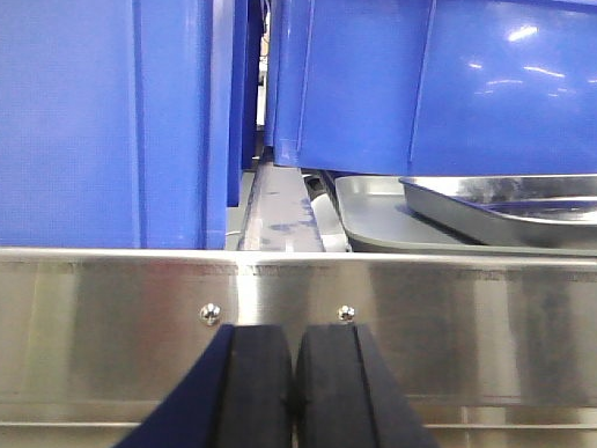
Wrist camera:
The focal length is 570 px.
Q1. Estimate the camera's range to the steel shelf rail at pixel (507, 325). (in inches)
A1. roughly 9.9 in

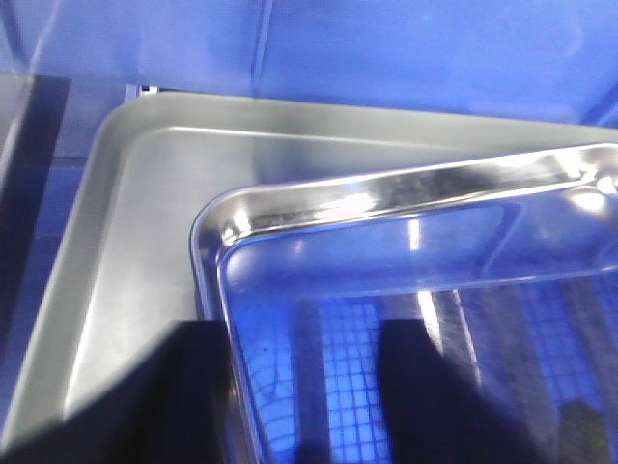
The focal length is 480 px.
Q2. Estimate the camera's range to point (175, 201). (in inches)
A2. roughly 9.3 in

